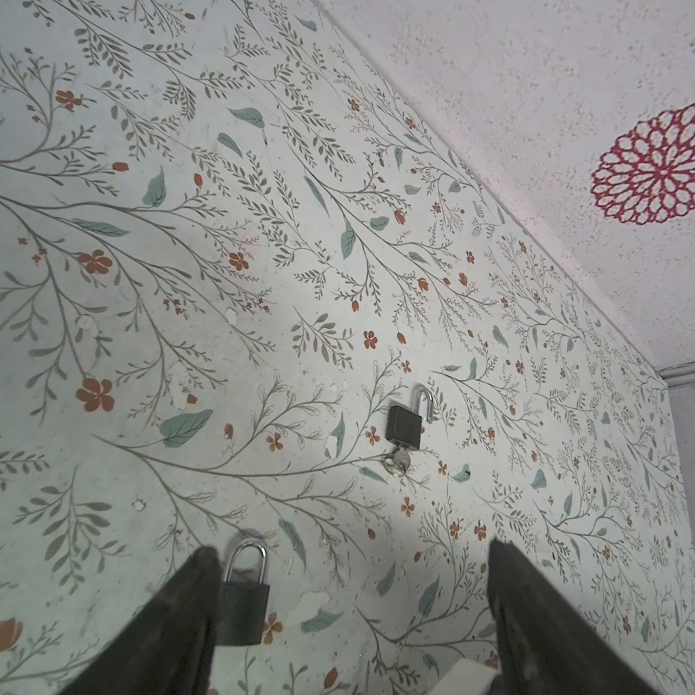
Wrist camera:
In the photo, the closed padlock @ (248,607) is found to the left of the gripper.
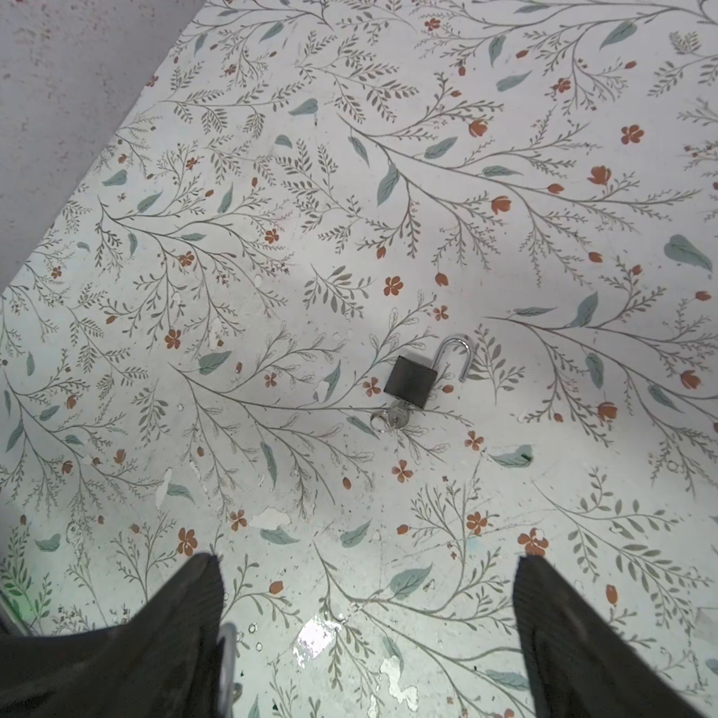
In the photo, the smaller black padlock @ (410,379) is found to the right of the gripper.
